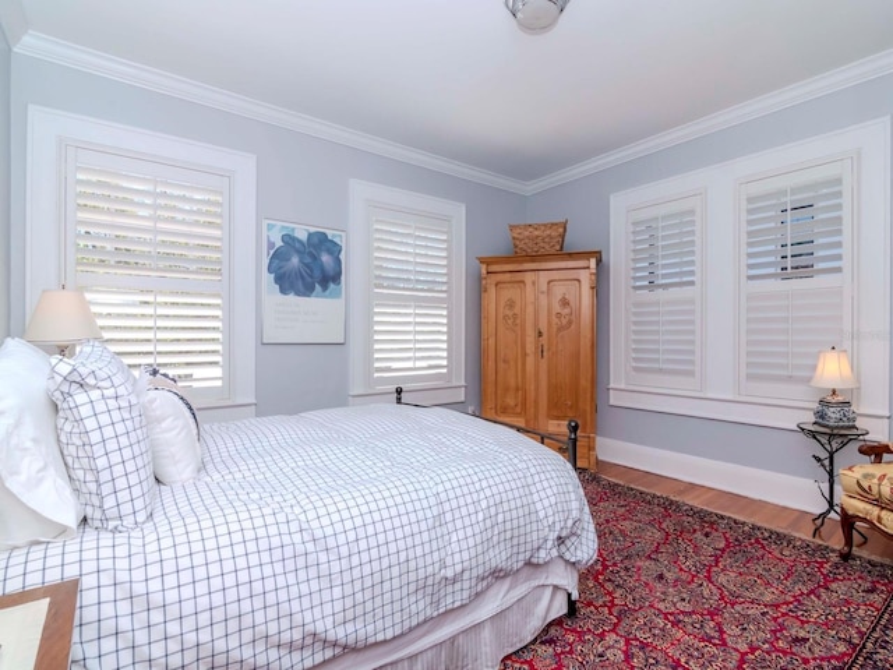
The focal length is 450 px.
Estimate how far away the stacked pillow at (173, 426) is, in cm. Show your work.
Edge pixels: (152, 367), (174, 484)
Physical size ≈ 37.8 cm
Apparent size = sqrt((174 - 152)^2 + (484 - 367)^2) = 119 px
Distance = focal length * physical size / apparent size = 450 * 37.8 / 119 = 142.9 cm
